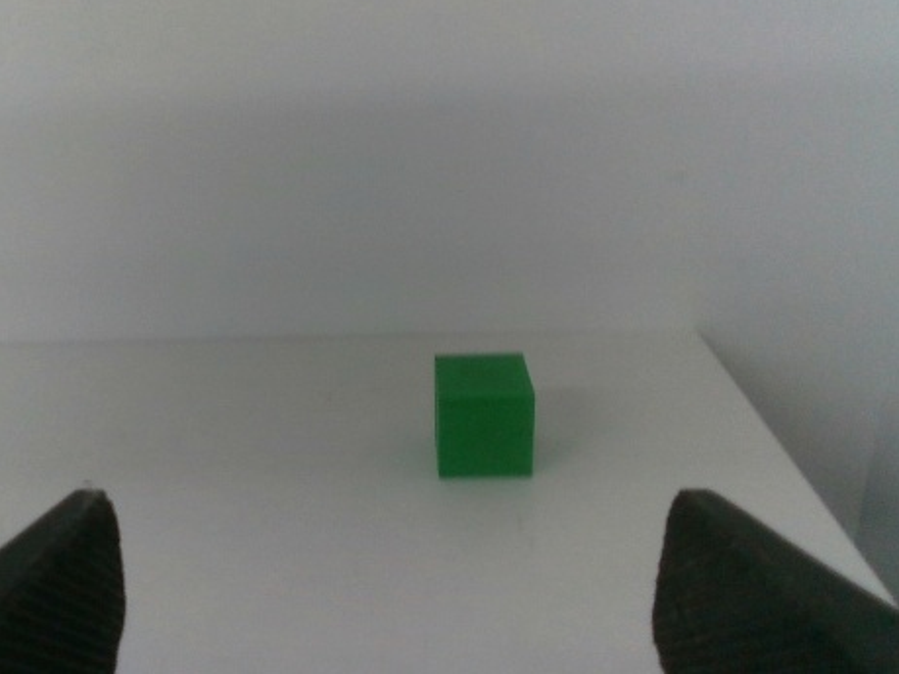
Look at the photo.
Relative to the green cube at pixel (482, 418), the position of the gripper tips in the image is lower.
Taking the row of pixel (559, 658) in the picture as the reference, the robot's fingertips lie above it.
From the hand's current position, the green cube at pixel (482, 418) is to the right.
